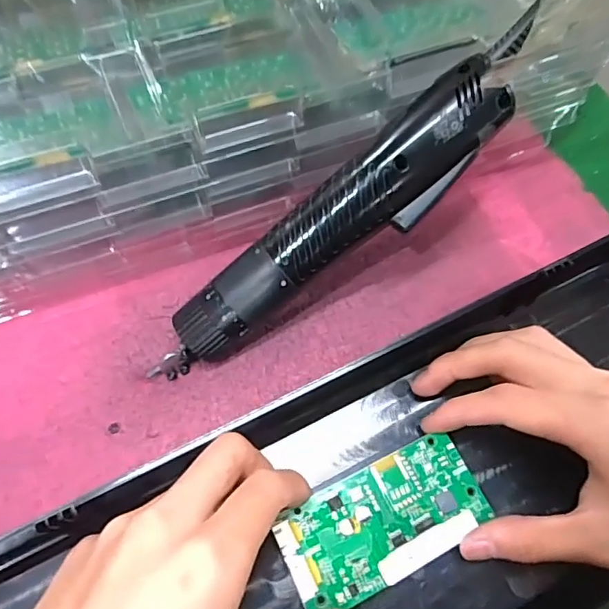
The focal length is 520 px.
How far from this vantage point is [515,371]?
0.23 m

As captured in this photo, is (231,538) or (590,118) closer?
(231,538)

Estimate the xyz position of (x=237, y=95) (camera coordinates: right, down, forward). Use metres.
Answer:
(-0.035, -0.108, 0.272)

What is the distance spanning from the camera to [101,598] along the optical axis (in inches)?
6.51

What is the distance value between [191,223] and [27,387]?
12.1cm

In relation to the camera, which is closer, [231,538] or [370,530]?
[231,538]

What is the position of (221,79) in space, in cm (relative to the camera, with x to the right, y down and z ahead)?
(-4.4, -12.1, 28.2)

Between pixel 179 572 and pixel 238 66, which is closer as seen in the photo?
pixel 179 572

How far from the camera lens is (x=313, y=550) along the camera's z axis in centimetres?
23.1

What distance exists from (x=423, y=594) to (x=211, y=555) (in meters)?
0.12

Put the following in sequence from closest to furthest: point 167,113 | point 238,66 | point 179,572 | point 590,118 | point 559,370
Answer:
1. point 179,572
2. point 559,370
3. point 167,113
4. point 238,66
5. point 590,118

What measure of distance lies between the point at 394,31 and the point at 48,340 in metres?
0.26

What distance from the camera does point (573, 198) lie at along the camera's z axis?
0.33 metres

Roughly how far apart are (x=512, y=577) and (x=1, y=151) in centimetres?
30.9

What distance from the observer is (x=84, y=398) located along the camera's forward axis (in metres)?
0.27

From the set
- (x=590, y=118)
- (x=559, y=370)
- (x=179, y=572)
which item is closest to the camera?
(x=179, y=572)

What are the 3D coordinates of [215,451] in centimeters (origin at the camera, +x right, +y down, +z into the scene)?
(-3.5, 5.8, 20.7)

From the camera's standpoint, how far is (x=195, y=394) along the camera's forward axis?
27.3 cm

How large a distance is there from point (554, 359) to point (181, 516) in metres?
0.17

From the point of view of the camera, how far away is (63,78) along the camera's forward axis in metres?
0.28

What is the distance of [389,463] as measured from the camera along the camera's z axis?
0.25 m

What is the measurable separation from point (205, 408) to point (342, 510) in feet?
0.28

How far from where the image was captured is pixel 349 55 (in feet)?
0.96
